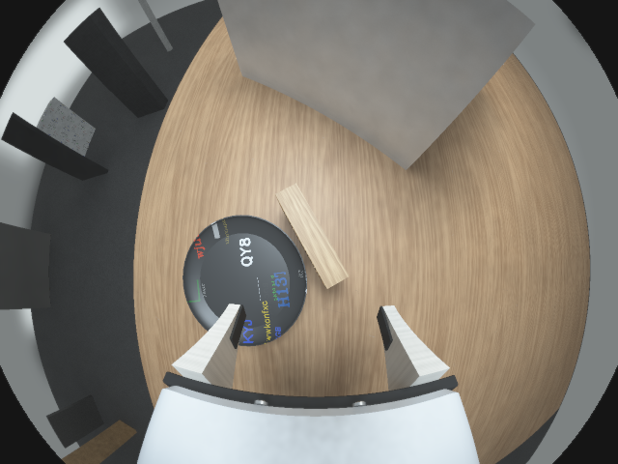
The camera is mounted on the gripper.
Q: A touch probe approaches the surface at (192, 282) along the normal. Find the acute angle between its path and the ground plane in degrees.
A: Roughly 63 deg.
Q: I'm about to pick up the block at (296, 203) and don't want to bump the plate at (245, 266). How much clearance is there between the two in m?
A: Roughly 0.005 m.
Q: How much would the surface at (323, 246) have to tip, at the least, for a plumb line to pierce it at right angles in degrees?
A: Roughly 0 deg.
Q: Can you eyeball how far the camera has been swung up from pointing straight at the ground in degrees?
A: Roughly 9 deg.
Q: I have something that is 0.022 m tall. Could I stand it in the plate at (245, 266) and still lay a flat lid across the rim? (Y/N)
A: N.
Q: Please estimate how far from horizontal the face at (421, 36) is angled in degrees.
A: Roughly 90 deg.
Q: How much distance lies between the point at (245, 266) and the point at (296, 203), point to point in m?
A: Roughly 0.096 m.
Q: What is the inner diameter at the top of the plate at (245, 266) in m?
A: Roughly 0.143 m.
